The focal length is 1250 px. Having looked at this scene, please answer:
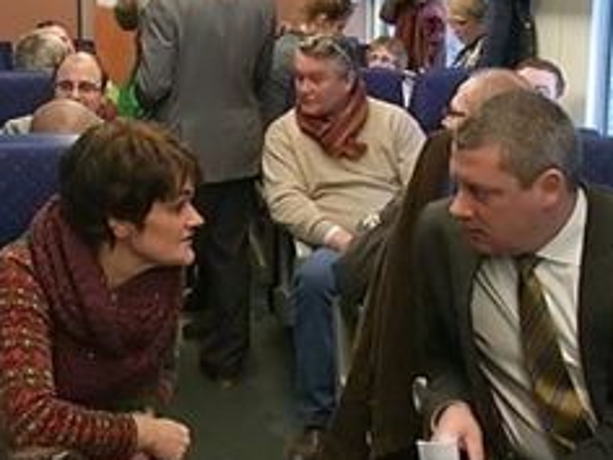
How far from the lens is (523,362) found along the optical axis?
247 cm

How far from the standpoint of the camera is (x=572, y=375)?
8.04 feet

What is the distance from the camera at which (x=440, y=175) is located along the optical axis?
295 centimetres

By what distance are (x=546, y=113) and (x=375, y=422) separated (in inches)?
33.1

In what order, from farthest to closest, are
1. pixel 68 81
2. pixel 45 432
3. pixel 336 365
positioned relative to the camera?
1. pixel 68 81
2. pixel 336 365
3. pixel 45 432

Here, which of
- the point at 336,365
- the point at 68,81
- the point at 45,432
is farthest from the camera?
the point at 68,81

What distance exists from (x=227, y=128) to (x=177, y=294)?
2.37 metres

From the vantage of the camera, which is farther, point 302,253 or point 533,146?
point 302,253

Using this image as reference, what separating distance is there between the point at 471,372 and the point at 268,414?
1.85 metres

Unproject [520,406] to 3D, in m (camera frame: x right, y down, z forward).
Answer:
(0.42, 0.35, 2.53)

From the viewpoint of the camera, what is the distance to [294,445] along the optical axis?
395 cm

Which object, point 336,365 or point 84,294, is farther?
point 336,365

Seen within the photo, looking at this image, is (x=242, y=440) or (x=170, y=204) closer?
(x=170, y=204)

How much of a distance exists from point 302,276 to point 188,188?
1.90m

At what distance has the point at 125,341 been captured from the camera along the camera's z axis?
2192 mm

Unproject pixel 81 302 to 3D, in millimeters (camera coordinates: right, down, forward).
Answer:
(-386, 125, 2127)

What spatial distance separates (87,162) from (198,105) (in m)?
2.45

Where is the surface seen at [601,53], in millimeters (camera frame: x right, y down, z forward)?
(1207, -726, 5295)

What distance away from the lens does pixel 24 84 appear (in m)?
6.23

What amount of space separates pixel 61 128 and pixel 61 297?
2006 mm

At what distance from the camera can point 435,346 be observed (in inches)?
106

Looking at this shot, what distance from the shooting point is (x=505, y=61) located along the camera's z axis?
5826 millimetres

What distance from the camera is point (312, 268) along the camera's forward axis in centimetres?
404
